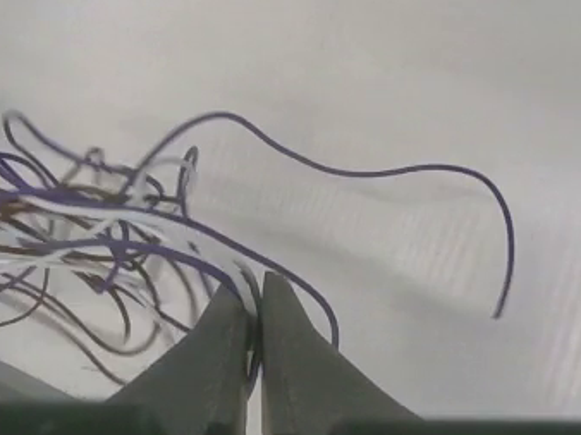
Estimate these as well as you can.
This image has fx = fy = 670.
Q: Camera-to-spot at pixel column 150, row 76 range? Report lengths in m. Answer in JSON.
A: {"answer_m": 0.340}
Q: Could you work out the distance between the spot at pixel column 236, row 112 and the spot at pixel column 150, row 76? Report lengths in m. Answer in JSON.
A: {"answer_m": 0.053}
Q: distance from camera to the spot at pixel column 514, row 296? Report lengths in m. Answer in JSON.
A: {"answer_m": 0.276}
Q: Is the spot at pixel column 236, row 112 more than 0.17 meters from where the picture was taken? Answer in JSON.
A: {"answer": true}
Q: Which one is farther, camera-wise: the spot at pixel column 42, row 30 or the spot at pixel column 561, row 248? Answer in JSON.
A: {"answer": "spot at pixel column 42, row 30"}
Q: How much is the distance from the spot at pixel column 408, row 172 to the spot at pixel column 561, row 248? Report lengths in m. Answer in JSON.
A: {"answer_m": 0.069}
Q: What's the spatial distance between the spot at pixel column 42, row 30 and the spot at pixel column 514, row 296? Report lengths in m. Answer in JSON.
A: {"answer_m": 0.278}
